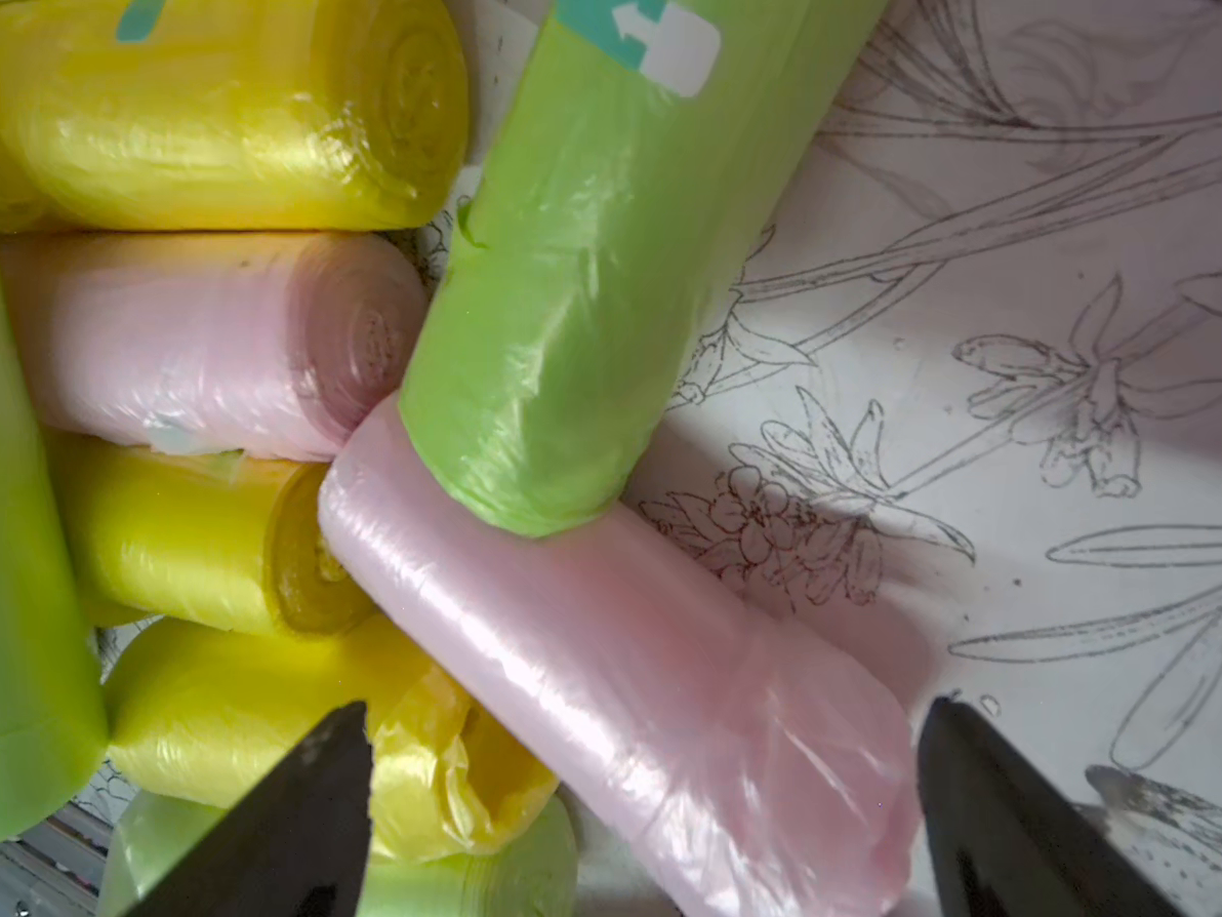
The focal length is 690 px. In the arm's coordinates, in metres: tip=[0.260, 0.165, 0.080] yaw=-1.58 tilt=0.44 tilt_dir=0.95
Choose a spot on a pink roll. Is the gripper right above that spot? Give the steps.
Pink roll: pixel (638, 604)
Spot straight below the gripper: (764, 523)
Offset right in the image: about -0.019 m
Offset up in the image: about -0.005 m
Image right, in the arm's axes = (cos(yaw), sin(yaw)) = (cos(-1.58), sin(-1.58)) = (-0.009, -1.000)
Image up, in the arm's axes = (-sin(yaw), cos(yaw)) = (1.000, -0.009)
Move = offset right * image right + offset up * image up = -0.019 * (-0.009, -1.000) + (-0.005) * (1.000, -0.009) = (-0.005, 0.019) m
Goal = tip + move = (0.260, 0.165) + (-0.005, 0.019) = (0.255, 0.184) m
Distance to move = sqrt((-0.005)^2 + 0.019^2) = 0.01965 m
Lined up (within 0.02 m)? 0.01965 < 0.02, so yes
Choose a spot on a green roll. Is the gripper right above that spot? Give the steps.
Green roll: pixel (668, 156)
Spot straight below the gripper: (764, 523)
Offset right in the image: about -0.008 m
Offset up in the image: about 0.075 m
Image right, in the arm's axes = (cos(yaw), sin(yaw)) = (cos(-1.58), sin(-1.58)) = (-0.009, -1.000)
Image up, in the arm's axes = (-sin(yaw), cos(yaw)) = (1.000, -0.009)
Move = offset right * image right + offset up * image up = -0.008 * (-0.009, -1.000) + 0.075 * (1.000, -0.009) = (0.075, 0.007) m
Goal = tip + move = (0.260, 0.165) + (0.075, 0.007) = (0.335, 0.172) m
Distance to move = sqrt(0.075^2 + 0.007^2) = 0.075 m
Lined up (within 0.02 m)? 0.075 >= 0.02, so no
